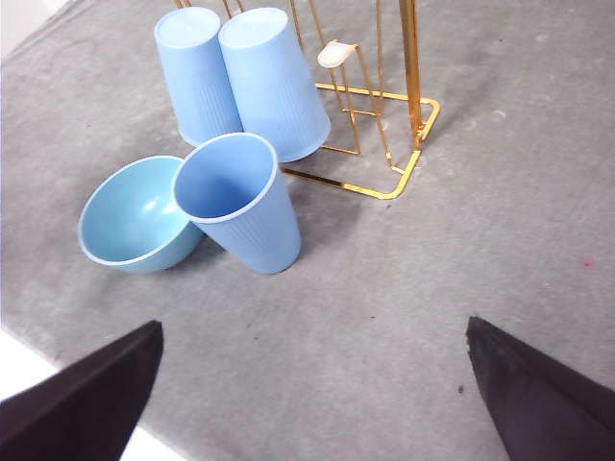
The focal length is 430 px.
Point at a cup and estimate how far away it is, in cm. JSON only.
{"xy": [279, 103], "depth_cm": 35.6}
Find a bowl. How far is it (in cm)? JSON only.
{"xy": [133, 228], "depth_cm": 43.5}
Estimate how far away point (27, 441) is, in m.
0.073
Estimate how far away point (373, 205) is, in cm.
39.8
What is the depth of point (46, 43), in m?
0.760
